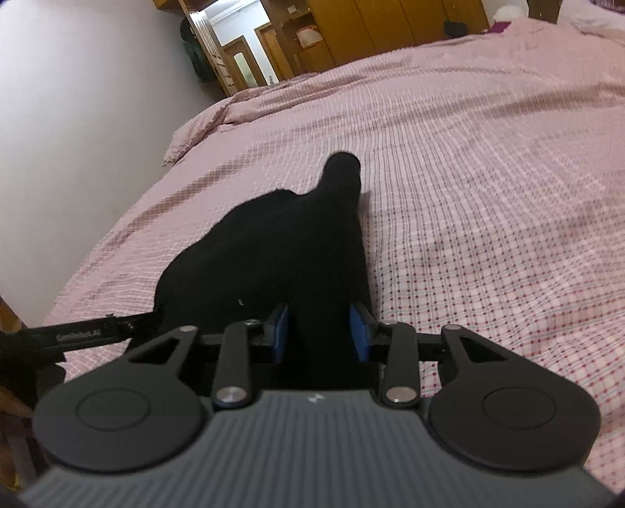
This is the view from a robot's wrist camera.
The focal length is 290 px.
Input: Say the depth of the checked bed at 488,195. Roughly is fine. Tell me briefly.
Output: The depth at the checked bed at 488,195 is 229 mm.
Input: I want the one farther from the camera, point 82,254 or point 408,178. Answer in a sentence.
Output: Between point 82,254 and point 408,178, the one lying at greater depth is point 82,254.
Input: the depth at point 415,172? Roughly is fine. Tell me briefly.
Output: The depth at point 415,172 is 306 mm.
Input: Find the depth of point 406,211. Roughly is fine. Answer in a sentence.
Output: From the viewpoint of this photo, point 406,211 is 258 mm away.
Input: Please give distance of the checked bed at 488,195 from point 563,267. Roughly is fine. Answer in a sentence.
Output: The distance separating the checked bed at 488,195 and point 563,267 is roughly 103 mm.
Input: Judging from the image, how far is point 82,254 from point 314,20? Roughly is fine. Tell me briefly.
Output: The distance separating point 82,254 and point 314,20 is roughly 2849 mm.
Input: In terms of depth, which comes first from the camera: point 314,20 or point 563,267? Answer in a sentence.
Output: The nearer to the camera, of point 314,20 and point 563,267, is point 563,267.
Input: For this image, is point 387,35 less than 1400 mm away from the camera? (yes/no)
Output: no
